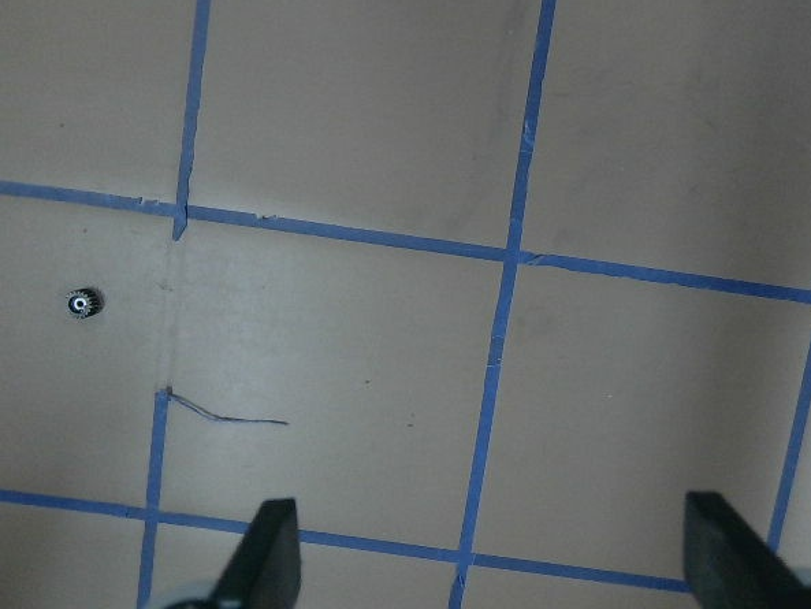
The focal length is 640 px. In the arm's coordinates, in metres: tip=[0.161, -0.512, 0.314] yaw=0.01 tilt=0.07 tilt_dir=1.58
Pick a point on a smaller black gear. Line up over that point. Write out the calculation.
Smaller black gear: at (84, 301)
Going straight down, the gripper lands at: (458, 338)
Offset right in the image ≈ -0.276 m
Offset up in the image ≈ 0.036 m
Image right, in the arm's axes = (cos(yaw), sin(yaw)) = (cos(0.01), sin(0.01)) = (1.000, 0.010)
Image up, in the arm's axes = (-sin(yaw), cos(yaw)) = (-0.010, 1.000)
Move = offset right * image right + offset up * image up = -0.276 * (1.000, 0.010) + 0.036 * (-0.010, 1.000) = (-0.276, 0.033) m
Goal = tip + move = (0.161, -0.512) + (-0.276, 0.033) = (-0.115, -0.479) m
Distance to move = sqrt((-0.276)^2 + 0.033^2) = 0.278 m
Lined up already (within 0.02 m)? 0.278 >= 0.02, so no
